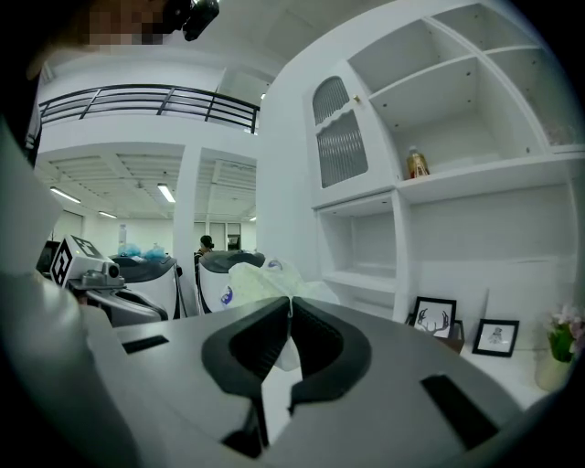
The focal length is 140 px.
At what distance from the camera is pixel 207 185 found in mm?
2716

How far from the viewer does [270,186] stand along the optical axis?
57.57 inches

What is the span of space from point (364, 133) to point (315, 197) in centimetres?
26.5

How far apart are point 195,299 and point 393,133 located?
6.831 ft

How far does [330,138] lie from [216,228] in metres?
5.777

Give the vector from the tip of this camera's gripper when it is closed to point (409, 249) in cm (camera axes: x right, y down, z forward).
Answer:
(33.5, 0.0, 21.6)

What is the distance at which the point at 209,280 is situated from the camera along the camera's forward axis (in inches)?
31.25

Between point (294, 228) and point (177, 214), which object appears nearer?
point (294, 228)

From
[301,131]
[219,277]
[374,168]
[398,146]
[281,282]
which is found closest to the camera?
[281,282]

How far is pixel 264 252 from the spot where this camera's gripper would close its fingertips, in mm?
1475

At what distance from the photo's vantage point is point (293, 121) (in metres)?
1.087

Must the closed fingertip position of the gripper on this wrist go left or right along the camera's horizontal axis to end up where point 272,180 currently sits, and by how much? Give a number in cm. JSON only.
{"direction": "left", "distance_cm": 21.2}

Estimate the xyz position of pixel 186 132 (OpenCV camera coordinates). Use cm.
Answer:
(-136.7, -127.9, 127.8)

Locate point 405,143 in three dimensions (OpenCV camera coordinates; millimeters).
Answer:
(443, -346, 400)

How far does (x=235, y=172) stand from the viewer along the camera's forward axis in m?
2.426

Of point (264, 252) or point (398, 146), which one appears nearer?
point (398, 146)

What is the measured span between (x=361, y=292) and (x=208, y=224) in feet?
19.363

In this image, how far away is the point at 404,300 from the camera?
0.292 m

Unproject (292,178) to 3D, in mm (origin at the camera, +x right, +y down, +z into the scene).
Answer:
(-3, -442, 1111)

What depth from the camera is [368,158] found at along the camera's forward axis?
1.071 ft

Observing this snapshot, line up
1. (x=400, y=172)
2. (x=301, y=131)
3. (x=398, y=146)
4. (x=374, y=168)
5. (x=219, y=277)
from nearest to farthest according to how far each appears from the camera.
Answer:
(x=374, y=168) → (x=400, y=172) → (x=398, y=146) → (x=219, y=277) → (x=301, y=131)

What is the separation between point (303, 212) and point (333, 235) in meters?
0.495

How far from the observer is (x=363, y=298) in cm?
57.1

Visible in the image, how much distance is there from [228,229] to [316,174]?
542.6 centimetres

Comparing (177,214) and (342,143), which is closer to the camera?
(342,143)

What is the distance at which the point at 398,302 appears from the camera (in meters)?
0.273

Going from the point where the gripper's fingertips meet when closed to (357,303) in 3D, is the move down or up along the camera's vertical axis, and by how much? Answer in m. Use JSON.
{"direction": "down", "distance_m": 0.298}
